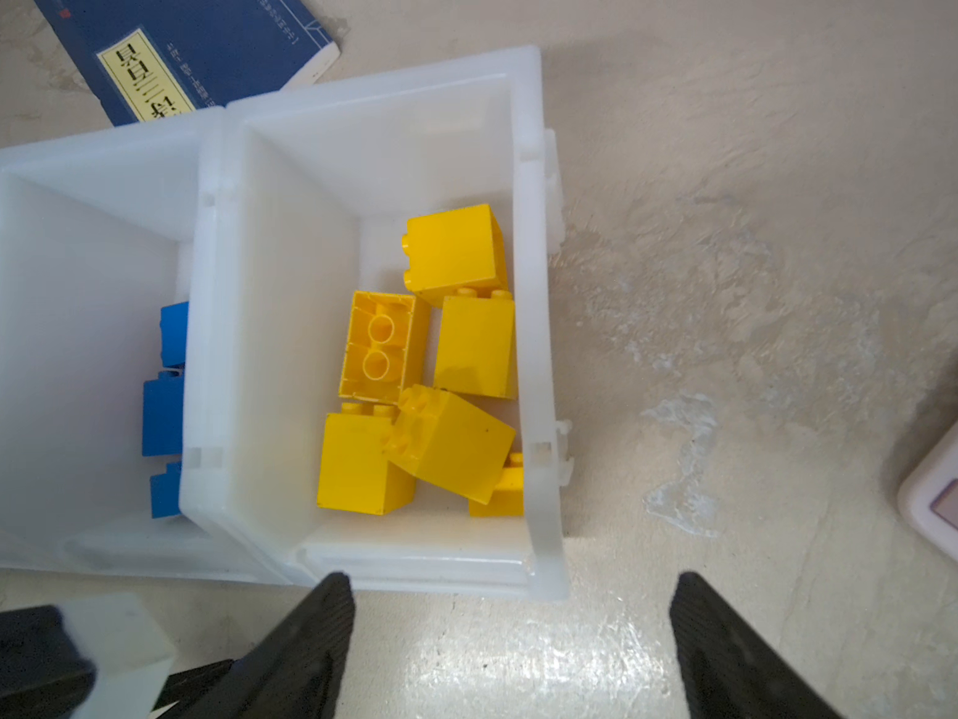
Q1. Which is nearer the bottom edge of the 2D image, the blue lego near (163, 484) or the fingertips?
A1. the fingertips

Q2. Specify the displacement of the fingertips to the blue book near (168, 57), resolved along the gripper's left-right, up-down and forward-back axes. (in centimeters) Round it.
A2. 21 left, 13 up, 25 forward

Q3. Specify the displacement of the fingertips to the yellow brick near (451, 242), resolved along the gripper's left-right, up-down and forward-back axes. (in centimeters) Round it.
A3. 2 left, 5 up, 12 forward

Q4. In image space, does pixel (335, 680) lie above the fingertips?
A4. no

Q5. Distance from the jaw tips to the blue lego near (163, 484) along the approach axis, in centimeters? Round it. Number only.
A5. 9

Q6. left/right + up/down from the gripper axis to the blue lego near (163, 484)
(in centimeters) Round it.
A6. 17 left, 5 down

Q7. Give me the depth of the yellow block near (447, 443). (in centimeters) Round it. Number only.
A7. 16

